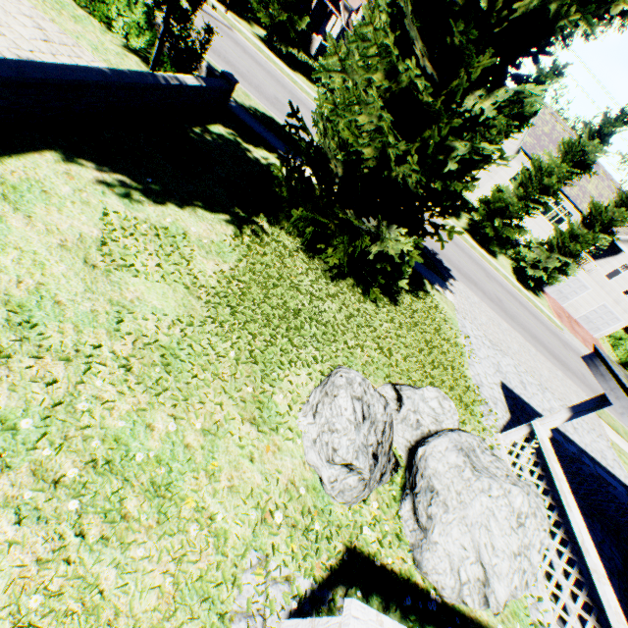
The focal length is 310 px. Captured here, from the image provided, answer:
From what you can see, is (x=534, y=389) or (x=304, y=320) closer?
(x=304, y=320)

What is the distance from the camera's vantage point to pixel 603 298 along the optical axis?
31938mm

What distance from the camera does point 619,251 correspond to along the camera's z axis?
29.9 metres

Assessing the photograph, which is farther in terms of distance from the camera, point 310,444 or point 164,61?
point 164,61

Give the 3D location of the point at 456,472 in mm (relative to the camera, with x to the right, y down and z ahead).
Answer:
(1948, 2163, 4285)

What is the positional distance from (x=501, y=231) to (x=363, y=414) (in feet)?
81.8

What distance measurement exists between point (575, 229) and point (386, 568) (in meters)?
30.5

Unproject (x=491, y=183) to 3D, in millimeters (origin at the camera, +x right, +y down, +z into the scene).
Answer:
(18508, -13689, 32812)

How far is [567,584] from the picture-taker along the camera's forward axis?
209 inches

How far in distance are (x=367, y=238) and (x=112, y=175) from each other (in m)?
4.79

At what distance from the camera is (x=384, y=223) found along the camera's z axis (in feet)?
23.4

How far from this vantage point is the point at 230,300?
5.23 meters

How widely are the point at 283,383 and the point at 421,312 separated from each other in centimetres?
654

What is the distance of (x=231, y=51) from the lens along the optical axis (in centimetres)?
1562

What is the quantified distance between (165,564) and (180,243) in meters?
4.38

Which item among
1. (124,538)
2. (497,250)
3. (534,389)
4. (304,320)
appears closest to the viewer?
(124,538)

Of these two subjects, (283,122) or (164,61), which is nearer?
(164,61)

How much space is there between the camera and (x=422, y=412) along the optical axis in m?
5.79

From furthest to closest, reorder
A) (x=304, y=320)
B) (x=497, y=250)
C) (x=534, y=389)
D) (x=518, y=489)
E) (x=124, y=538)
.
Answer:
1. (x=497, y=250)
2. (x=534, y=389)
3. (x=304, y=320)
4. (x=518, y=489)
5. (x=124, y=538)

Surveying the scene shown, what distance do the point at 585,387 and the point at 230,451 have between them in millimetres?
22279

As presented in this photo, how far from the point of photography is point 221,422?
12.8ft

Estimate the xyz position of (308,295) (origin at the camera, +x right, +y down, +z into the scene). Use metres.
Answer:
(-0.12, -0.39, 6.75)

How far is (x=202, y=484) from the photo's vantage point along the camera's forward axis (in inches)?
133
